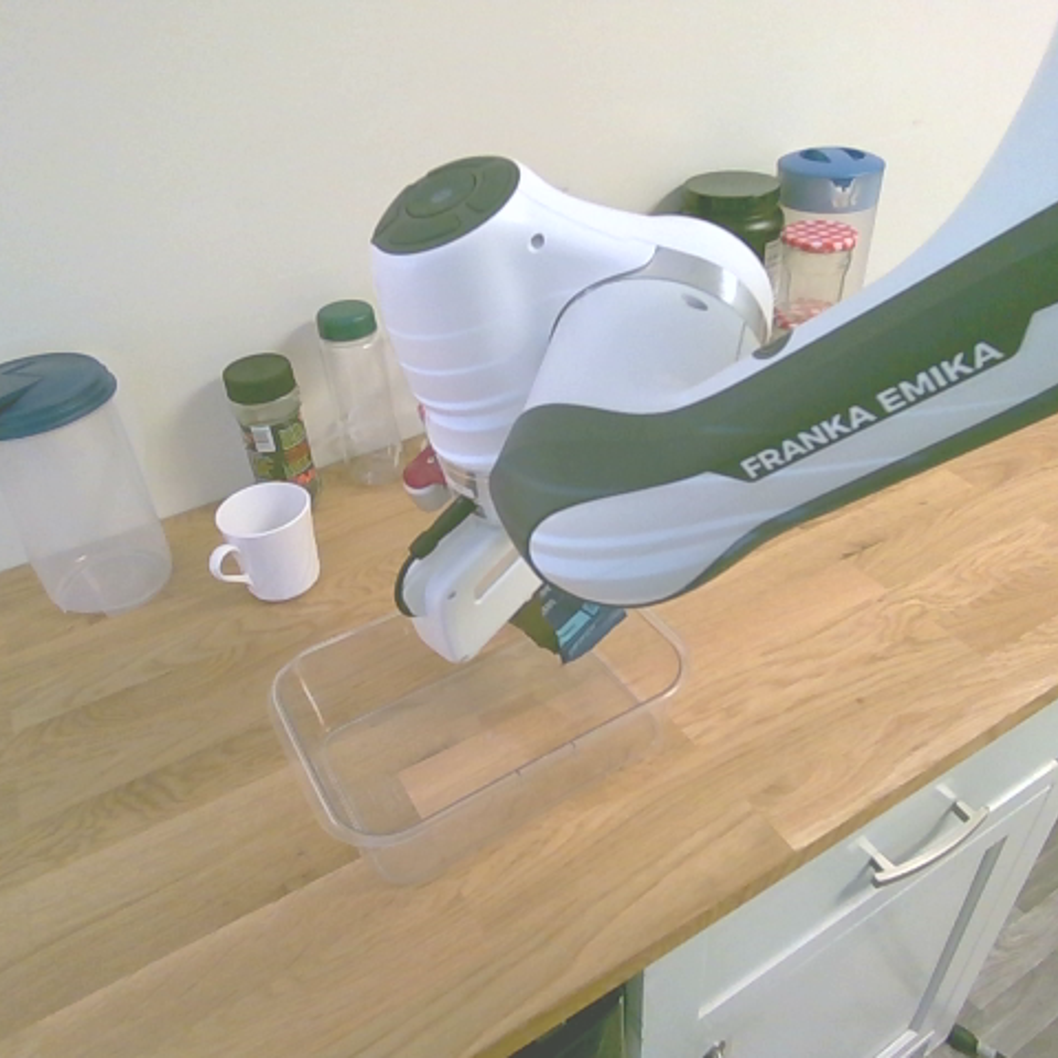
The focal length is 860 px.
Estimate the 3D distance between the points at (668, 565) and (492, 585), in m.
0.195
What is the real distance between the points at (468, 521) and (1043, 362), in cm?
29.9
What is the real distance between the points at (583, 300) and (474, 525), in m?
0.156
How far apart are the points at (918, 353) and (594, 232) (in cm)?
15.8
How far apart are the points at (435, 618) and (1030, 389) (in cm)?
31.7
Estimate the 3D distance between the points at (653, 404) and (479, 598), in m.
0.221
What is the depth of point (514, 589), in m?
0.521
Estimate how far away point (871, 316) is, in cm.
25.2
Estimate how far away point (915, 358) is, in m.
0.247
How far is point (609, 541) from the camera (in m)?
0.315
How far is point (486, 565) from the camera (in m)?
0.486
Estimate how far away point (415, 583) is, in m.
0.469
